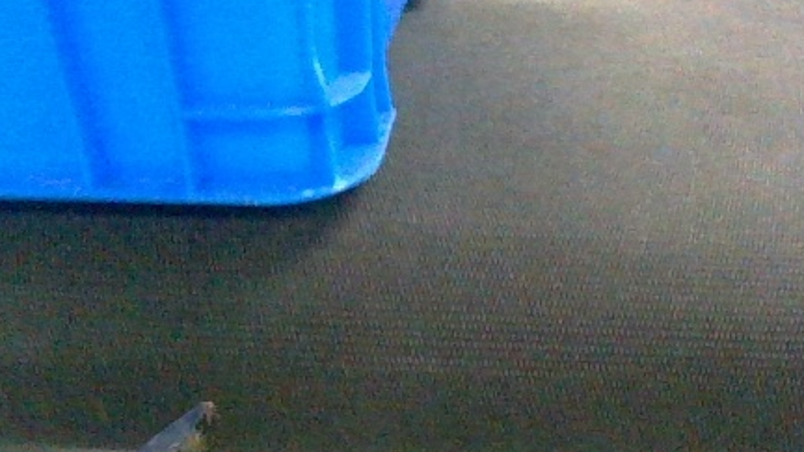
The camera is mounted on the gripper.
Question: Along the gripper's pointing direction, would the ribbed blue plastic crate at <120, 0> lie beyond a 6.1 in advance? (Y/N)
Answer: N

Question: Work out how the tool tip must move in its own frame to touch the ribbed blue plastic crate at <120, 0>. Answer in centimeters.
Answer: left: 9.6, then up: 3.2, then forward: 11.7

